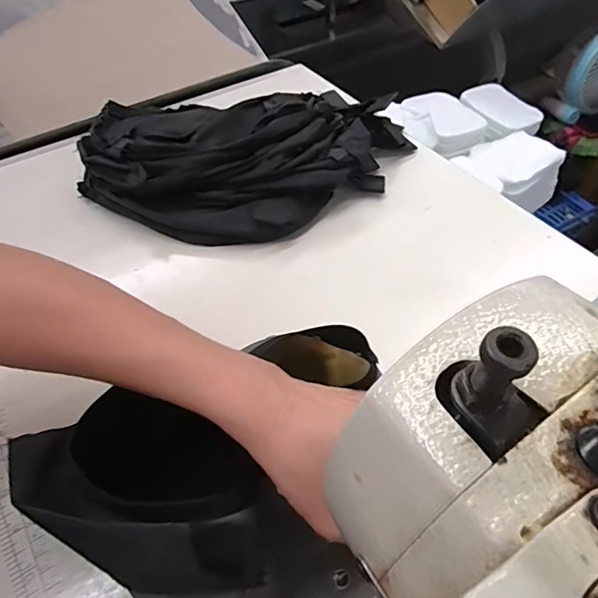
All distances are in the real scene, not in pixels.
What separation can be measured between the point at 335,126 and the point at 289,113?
0.173ft

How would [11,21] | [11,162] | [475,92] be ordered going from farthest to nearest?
[475,92] > [11,21] > [11,162]

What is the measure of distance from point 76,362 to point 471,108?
98.2 centimetres

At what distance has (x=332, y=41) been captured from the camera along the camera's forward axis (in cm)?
207.2

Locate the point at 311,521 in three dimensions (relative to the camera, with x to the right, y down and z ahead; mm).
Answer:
(6, 111, 233)

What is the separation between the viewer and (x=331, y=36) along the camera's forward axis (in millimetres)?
2123

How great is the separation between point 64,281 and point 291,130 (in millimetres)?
287

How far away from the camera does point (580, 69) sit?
4.176 feet

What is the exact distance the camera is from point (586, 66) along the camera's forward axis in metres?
1.270

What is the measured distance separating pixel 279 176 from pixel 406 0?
82.4 cm

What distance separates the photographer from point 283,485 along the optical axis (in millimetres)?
234

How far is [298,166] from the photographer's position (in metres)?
0.456

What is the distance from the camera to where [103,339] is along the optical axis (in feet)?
0.785

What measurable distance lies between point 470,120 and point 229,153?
690 mm

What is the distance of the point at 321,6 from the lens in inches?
98.89

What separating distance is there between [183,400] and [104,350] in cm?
4.8

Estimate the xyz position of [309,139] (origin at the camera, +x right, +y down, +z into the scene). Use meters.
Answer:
(0.011, -0.159, 0.467)

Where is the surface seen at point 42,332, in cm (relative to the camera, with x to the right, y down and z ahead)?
(-13.1, 1.7, 24.1)

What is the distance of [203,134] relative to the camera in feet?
1.550

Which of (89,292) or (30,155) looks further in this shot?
(30,155)

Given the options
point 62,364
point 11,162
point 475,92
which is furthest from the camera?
point 475,92

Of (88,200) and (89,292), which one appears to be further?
(88,200)

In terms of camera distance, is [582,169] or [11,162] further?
[582,169]
